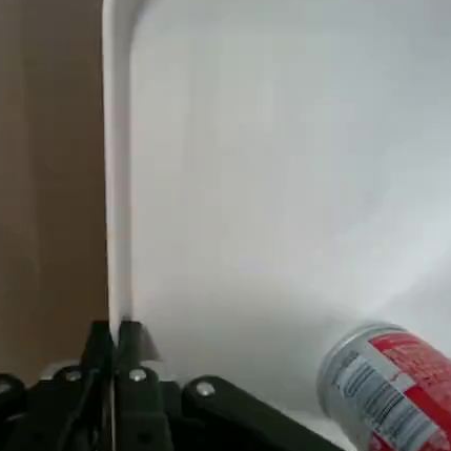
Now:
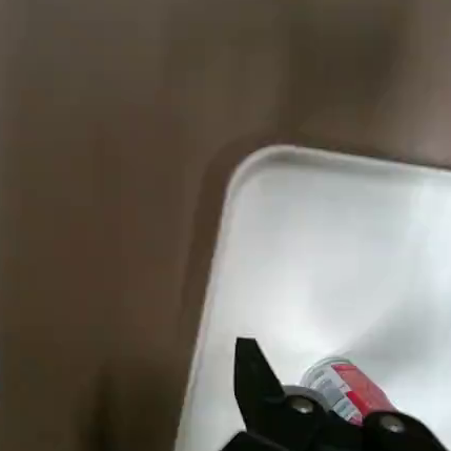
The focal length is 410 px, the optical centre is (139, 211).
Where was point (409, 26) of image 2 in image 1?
out of view
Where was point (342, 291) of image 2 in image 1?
out of view
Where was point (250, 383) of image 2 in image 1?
on the gripper
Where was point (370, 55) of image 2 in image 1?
out of view
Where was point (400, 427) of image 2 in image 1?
on the gripper
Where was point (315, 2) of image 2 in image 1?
out of view
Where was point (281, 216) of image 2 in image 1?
out of view
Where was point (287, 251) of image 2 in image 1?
out of view
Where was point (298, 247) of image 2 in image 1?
out of view
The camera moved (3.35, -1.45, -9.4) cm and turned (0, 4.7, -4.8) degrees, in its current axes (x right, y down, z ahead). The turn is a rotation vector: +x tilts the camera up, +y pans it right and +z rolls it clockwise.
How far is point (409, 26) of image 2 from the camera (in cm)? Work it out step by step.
In image 1: out of view, so can't triangulate
Estimated depth ≈ 25.2 cm
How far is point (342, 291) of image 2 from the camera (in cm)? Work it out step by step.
In image 1: out of view, so can't triangulate
Estimated depth ≈ 29.3 cm
